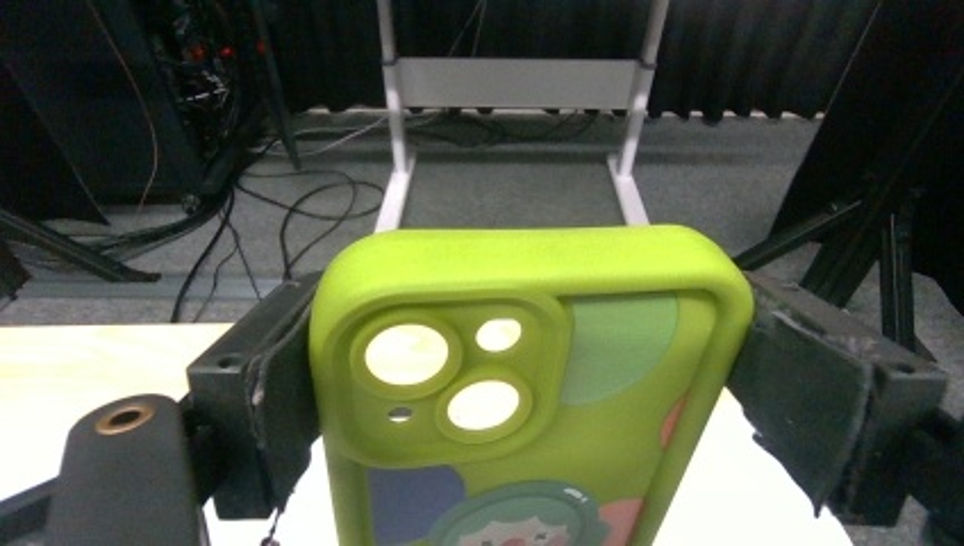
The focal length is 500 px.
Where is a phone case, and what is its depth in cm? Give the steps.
Location: (524, 349)
Edge pixels: (317, 391), (724, 384)
Size in pixels = sqrt((724 - 317)**2 + (391 - 384)**2) = 407 px
True size ~ 6.9 cm
Depth = focal length * true size / size in pixels = 500 * 6.9 / 407 = 8.5 cm
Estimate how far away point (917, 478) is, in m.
0.07
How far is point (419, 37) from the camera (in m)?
1.69
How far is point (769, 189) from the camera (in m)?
1.67
